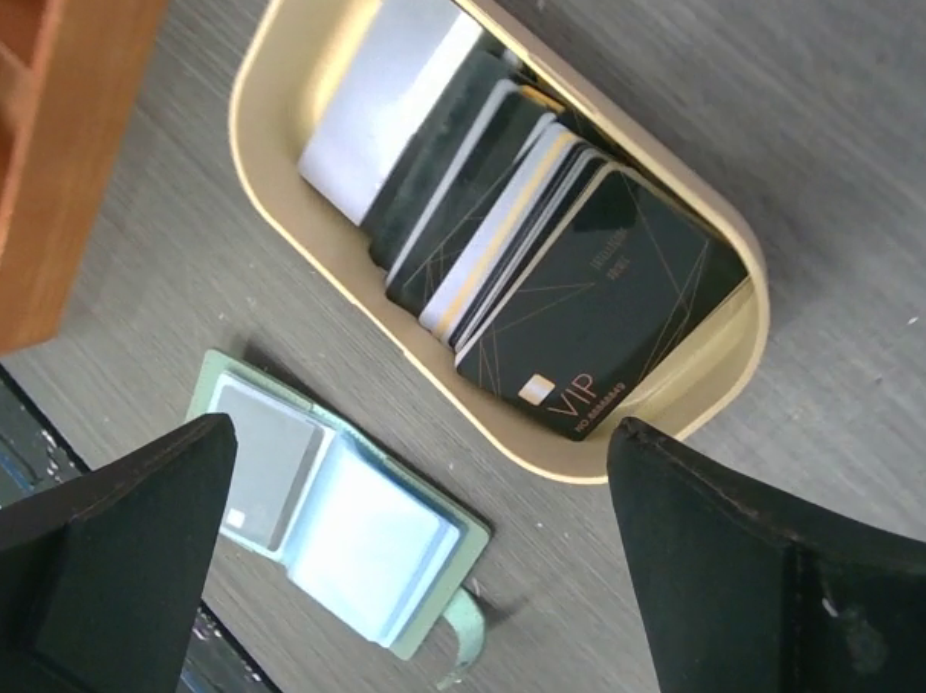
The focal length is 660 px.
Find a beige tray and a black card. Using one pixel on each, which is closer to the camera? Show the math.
Beige tray: at (321, 6), depth ≈ 22.7 cm
Black card: at (633, 272), depth ≈ 20.3 cm
Depths: 20.3 < 22.7
Closer to the camera: black card
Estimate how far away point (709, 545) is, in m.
0.095
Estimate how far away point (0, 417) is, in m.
0.451
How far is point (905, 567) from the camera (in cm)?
6.2
